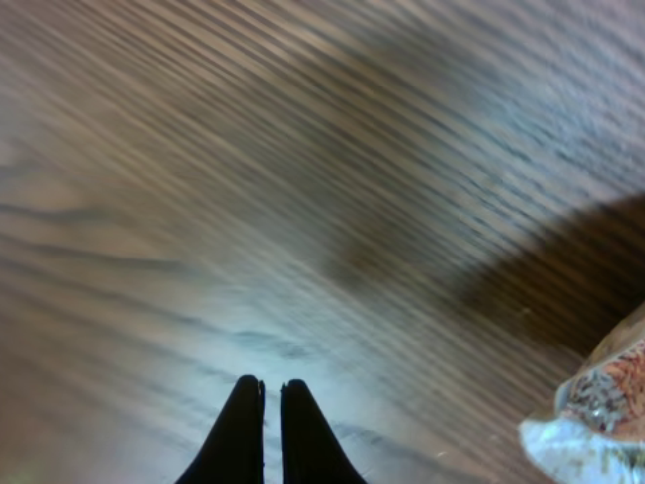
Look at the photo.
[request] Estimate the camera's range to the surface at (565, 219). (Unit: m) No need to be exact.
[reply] Around 0.12 m
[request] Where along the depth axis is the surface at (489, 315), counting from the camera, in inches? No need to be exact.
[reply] Around 5 in
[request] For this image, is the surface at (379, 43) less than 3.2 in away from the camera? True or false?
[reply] False
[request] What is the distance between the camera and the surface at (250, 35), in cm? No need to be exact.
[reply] Around 12 cm
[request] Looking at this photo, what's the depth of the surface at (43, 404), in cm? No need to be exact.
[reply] Around 16 cm
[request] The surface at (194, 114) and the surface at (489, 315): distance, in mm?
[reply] Around 101 mm
